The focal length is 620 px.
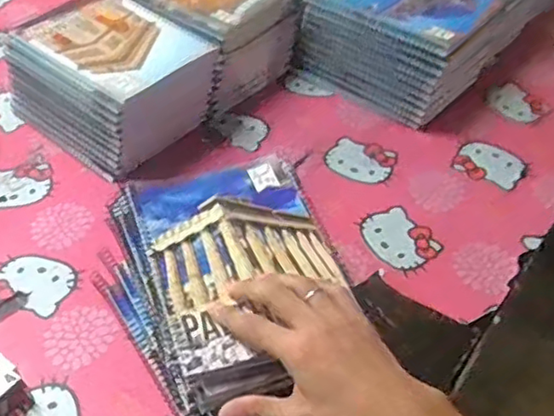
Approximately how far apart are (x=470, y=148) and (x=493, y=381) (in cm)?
126.3

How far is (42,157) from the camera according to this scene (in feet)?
2.37

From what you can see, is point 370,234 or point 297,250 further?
point 370,234

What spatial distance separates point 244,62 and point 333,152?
17.1cm

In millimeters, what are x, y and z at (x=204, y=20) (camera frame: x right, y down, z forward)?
(-88, -226, 747)

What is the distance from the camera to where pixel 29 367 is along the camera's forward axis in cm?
53.2

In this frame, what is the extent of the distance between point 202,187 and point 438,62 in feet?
1.13

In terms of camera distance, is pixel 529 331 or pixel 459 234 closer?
pixel 459 234

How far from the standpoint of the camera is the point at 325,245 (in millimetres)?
538

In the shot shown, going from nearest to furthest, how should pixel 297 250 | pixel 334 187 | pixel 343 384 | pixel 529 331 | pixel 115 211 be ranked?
1. pixel 343 384
2. pixel 297 250
3. pixel 115 211
4. pixel 334 187
5. pixel 529 331

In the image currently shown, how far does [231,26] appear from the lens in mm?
743

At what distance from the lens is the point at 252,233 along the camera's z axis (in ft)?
1.77

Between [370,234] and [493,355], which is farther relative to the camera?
[493,355]

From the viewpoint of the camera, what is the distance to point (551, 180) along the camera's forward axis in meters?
0.79

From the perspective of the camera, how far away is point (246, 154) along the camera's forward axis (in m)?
0.76

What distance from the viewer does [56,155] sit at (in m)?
0.72

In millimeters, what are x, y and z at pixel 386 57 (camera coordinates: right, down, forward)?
(134, -186, 792)

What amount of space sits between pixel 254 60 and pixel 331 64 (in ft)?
0.34

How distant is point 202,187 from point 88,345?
179mm

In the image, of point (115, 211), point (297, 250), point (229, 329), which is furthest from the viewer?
point (115, 211)

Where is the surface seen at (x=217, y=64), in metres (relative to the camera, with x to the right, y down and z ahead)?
(-0.072, -0.170, 0.739)

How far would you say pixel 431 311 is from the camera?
2.012 ft

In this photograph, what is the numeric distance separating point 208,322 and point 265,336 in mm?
53
